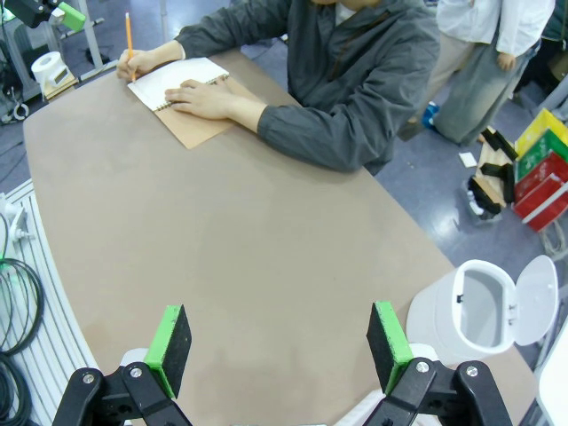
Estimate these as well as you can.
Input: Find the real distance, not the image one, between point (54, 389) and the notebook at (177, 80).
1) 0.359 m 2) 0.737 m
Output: 2
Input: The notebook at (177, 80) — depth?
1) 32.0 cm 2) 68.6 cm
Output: 2
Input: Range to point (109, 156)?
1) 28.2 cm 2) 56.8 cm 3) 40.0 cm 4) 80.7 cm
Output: 2
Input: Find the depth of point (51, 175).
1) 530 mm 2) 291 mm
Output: 1
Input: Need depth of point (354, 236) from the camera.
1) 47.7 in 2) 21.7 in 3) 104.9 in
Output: 2
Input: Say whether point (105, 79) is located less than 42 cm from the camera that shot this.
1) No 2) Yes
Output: 1
